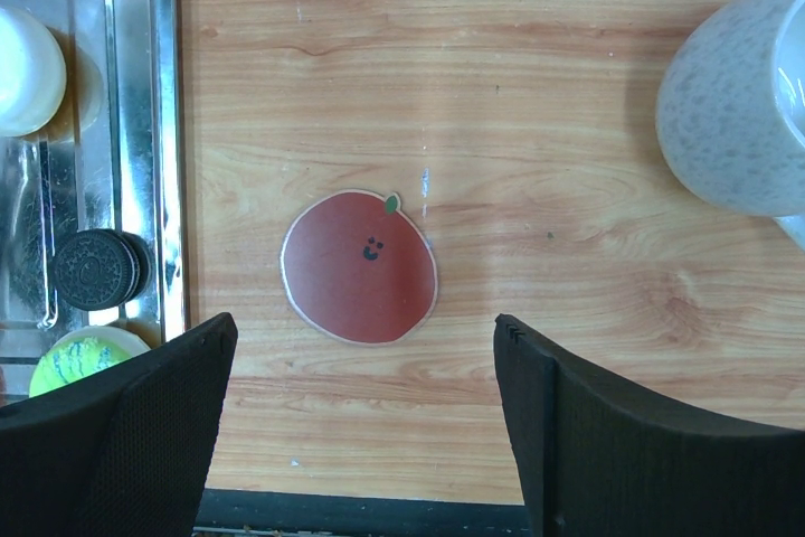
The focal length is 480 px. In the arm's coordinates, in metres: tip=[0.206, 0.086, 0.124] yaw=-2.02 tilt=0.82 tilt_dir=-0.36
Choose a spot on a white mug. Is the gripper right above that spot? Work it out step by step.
White mug: pixel (759, 109)
Going straight down, the gripper lands at: (392, 291)
Gap right in the picture ≈ 0.134 m
Gap up in the picture ≈ 0.074 m
Picture right, in the arm's axes = (cos(yaw), sin(yaw)) = (cos(-2.02), sin(-2.02)) = (-0.434, -0.901)
Picture up, in the arm's axes = (-sin(yaw), cos(yaw)) = (0.901, -0.434)
Move = gap right · picture right + gap up · picture up = 0.134 · (-0.434, -0.901) + 0.074 · (0.901, -0.434) = (0.009, -0.153) m
New position = tip + move = (0.206, 0.086) + (0.009, -0.153) = (0.215, -0.067) m
Length of the move = √(0.009² + (-0.153)²) = 0.153 m
Lined up (within 0.02 m)? 0.153 ≥ 0.02, so no
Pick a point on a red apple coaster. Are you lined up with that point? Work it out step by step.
Red apple coaster: pixel (358, 262)
Going straight down, the gripper lands at: (392, 291)
Gap right in the picture ≈ -0.019 m
Gap up in the picture ≈ 0.015 m
Picture right, in the arm's axes = (cos(yaw), sin(yaw)) = (cos(-2.02), sin(-2.02)) = (-0.434, -0.901)
Picture up, in the arm's axes = (-sin(yaw), cos(yaw)) = (0.901, -0.434)
Move = gap right · picture right + gap up · picture up = -0.019 · (-0.434, -0.901) + 0.015 · (0.901, -0.434) = (0.022, 0.011) m
New position = tip + move = (0.206, 0.086) + (0.022, 0.011) = (0.228, 0.097) m
Length of the move = √(0.022² + 0.011²) = 0.025 m
Lined up (within 0.02 m)? 0.025 ≥ 0.02, so no
